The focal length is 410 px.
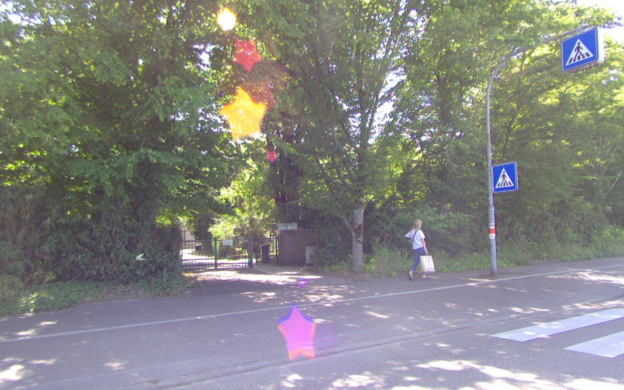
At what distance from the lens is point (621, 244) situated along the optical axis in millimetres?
20418

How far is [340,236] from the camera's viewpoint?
14.9 m

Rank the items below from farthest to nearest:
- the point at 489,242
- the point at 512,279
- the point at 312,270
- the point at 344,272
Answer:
1. the point at 489,242
2. the point at 312,270
3. the point at 344,272
4. the point at 512,279

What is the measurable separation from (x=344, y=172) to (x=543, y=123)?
10868mm

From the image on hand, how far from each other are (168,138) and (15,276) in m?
4.52

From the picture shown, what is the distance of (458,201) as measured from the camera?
53.1 ft

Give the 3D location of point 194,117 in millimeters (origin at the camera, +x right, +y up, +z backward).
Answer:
(-2484, 1568, -8513)

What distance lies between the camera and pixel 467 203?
17841mm

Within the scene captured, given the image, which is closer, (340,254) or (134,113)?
(134,113)

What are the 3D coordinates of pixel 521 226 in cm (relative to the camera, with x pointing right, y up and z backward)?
(882, -132, -1778)

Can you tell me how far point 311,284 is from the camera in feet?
33.3

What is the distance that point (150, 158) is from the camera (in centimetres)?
761

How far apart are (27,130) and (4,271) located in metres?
3.25

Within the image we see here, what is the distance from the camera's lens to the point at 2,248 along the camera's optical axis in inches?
309

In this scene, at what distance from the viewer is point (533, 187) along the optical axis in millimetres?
17951

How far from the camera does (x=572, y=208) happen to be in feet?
69.9

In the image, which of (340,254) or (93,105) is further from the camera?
(340,254)

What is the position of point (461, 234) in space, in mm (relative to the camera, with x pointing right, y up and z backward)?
(5464, -1412, -15326)

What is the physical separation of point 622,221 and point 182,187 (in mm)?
23539

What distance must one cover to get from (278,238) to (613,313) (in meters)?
12.8

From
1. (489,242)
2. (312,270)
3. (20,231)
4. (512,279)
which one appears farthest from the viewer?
(489,242)

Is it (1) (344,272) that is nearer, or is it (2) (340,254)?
(1) (344,272)

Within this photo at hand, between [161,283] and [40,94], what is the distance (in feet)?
14.3
